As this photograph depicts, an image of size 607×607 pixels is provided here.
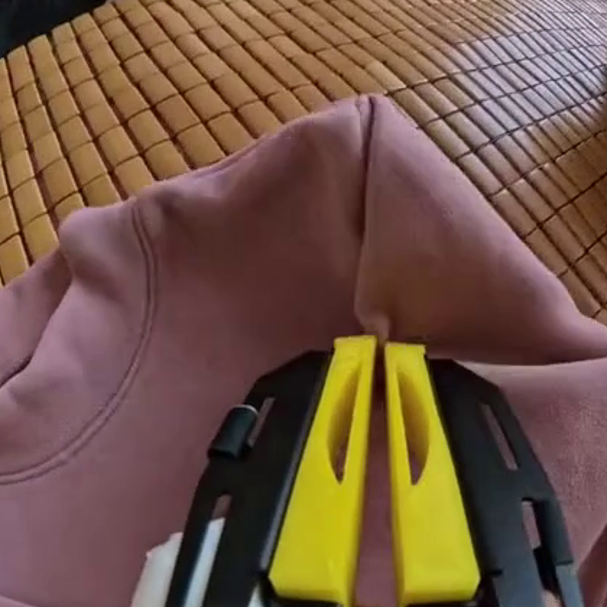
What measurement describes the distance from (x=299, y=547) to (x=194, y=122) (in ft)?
0.99

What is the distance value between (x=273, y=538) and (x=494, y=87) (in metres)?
0.43

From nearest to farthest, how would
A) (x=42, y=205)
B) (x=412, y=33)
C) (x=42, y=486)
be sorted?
(x=42, y=486) < (x=42, y=205) < (x=412, y=33)

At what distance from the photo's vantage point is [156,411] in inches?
7.78

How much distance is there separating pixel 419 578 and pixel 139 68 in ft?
1.31

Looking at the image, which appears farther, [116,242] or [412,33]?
[412,33]

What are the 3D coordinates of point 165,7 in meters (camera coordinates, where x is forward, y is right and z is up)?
(0.361, -0.158, 0.307)

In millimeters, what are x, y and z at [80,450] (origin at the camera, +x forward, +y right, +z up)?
(187, -117, -70)

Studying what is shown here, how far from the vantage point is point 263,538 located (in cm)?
6.6

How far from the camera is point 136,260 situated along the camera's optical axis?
226 mm

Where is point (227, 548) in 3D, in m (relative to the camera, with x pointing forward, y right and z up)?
(0.065, -0.015, -0.043)

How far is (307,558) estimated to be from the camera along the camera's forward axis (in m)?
0.06

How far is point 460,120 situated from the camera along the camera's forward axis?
0.32 metres

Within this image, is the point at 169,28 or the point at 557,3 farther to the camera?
the point at 557,3

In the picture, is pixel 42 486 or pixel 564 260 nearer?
pixel 42 486

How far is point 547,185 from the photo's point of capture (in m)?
0.30

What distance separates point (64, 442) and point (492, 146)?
1.215 feet

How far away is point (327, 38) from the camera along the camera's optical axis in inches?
13.87

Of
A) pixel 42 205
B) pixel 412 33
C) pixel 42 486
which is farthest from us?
pixel 412 33

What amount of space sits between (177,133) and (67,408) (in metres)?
0.20

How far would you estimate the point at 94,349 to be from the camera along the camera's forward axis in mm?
200

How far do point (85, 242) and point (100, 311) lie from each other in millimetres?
39

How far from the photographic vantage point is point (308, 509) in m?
0.07
